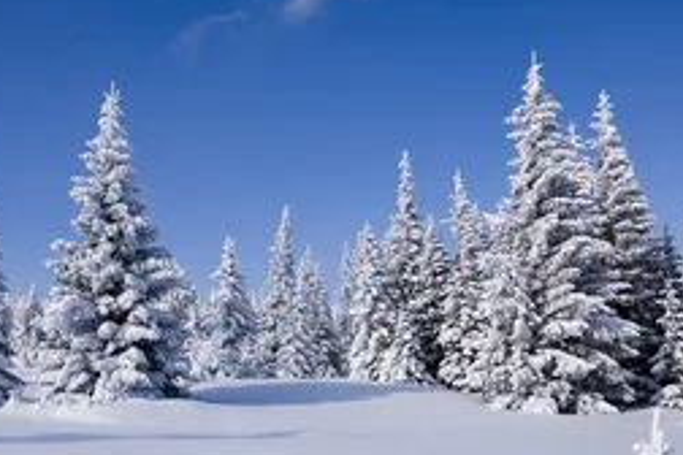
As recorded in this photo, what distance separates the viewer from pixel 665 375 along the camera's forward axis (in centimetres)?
3136

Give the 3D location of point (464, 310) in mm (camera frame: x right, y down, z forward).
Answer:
(6354, 4390, 41068)

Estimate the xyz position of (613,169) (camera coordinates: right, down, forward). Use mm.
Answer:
(11146, -2290, 33451)

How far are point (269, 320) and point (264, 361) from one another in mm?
3047

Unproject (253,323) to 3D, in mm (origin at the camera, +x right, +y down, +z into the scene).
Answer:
(-6464, 7041, 56132)

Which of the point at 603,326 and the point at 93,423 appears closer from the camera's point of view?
the point at 93,423

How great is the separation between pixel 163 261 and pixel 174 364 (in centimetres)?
351

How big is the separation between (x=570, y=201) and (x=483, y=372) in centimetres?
768

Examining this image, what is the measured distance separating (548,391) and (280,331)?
1273 inches

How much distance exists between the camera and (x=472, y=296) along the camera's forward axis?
40724mm

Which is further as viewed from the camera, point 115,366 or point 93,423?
point 115,366

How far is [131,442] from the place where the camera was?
45.1 ft

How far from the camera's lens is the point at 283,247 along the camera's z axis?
57.5m

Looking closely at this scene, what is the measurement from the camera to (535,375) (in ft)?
88.7

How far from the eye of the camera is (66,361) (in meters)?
24.6

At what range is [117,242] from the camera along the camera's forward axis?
26.1 m

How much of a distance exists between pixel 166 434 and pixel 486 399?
16493 millimetres

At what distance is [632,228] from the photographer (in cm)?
3275

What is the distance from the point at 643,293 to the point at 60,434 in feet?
83.3

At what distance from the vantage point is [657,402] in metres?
30.5
